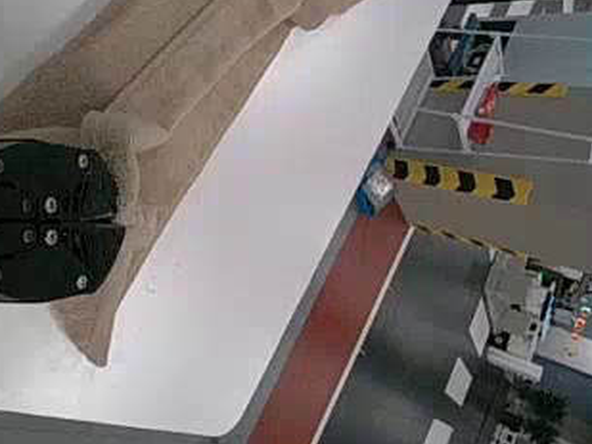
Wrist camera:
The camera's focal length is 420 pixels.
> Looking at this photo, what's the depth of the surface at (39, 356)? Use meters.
0.327
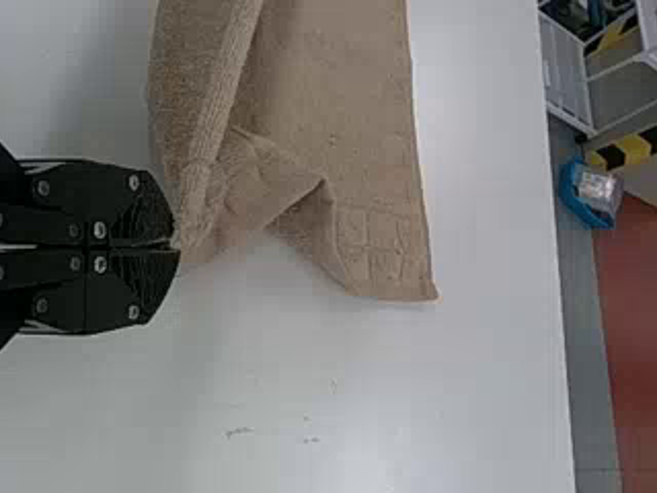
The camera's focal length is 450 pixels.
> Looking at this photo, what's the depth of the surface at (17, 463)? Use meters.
0.206
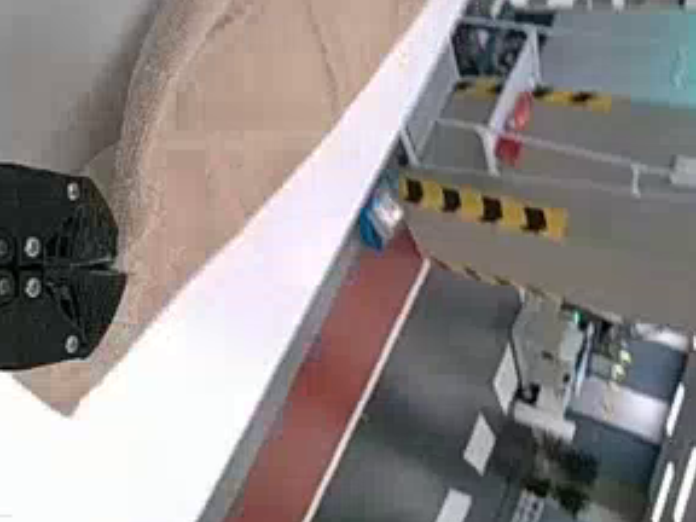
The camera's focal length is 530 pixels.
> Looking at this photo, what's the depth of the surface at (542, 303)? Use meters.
7.026
